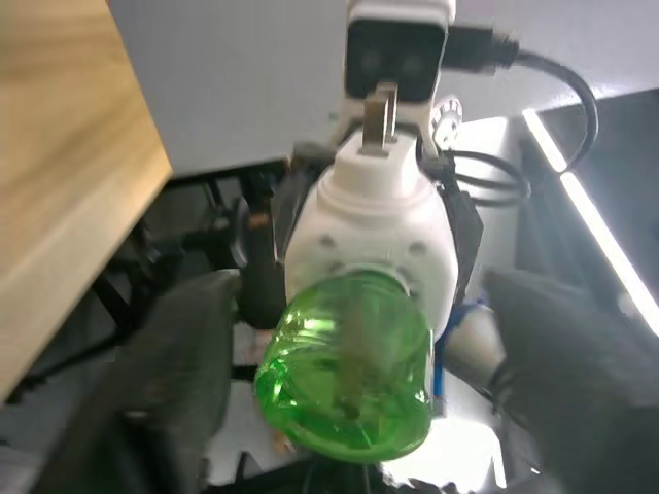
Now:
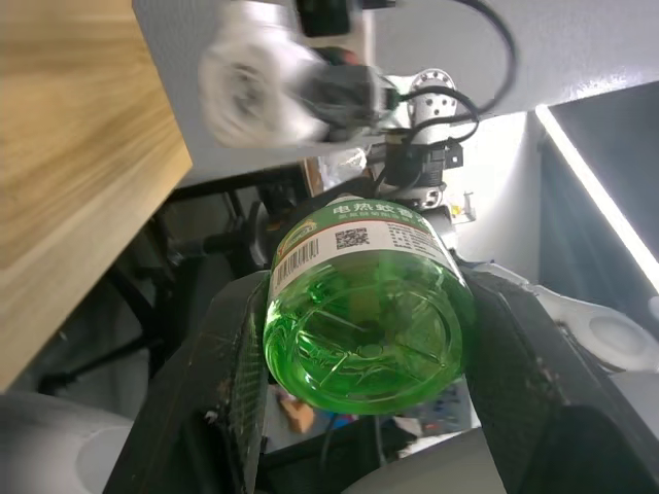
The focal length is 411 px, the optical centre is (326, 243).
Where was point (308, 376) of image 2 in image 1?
moved
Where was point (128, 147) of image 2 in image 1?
[98, 160]
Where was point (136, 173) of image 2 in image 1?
[107, 189]
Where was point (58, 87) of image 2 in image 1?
[16, 99]
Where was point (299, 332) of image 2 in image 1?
moved
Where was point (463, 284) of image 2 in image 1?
on the gripper
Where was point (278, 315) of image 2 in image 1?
moved
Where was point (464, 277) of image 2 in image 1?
on the gripper
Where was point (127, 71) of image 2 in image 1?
[98, 73]
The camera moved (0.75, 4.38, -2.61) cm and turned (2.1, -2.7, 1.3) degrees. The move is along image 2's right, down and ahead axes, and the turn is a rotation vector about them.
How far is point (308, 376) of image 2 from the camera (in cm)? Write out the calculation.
In image 1: it moved, so can't triangulate
Depth ≈ 8.7 cm
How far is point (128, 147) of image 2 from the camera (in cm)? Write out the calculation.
In image 1: (98, 160)
Lens distortion: small
With the camera's turn undone = (98, 160) rotated by (-2.1, 2.7, -1.3) degrees = (122, 182)
Shift in y = 182 - 147 = 35 px
Pixels from centre = 182 - 243 = -61 px
Depth = (focal length * move down - pixels from centre * move ahead) / shift = (411 * 4.38 - (-61) * (-2.61)) / 35 = (1800.18 - 159.21) / 35 = 1640.97 / 35 = 46.9 cm
